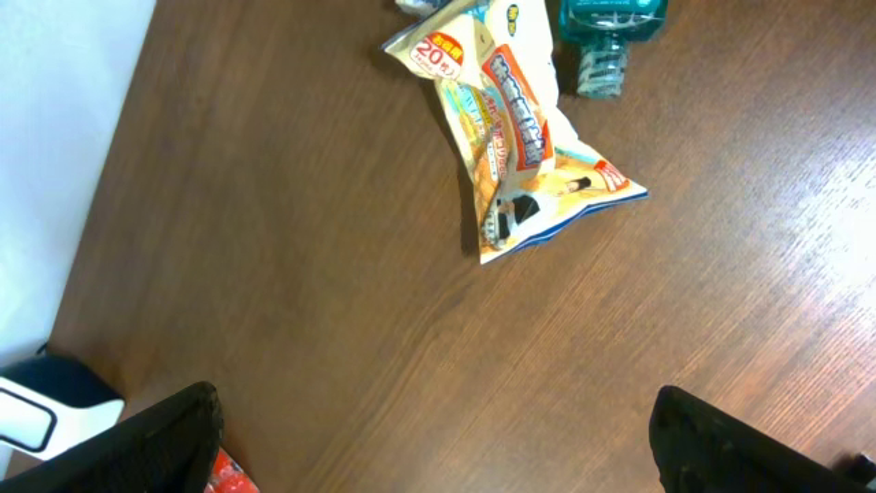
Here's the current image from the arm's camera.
[request] What left-right shift would put the TCP in line with the yellow packet?
Options: 1.2 inches to the left | 1.2 inches to the right
[reply] 1.2 inches to the right
[request] Along the approach direction, how far is the yellow packet past the fingertips?
Options: 10.3 inches | 5.7 inches
[reply] 10.3 inches
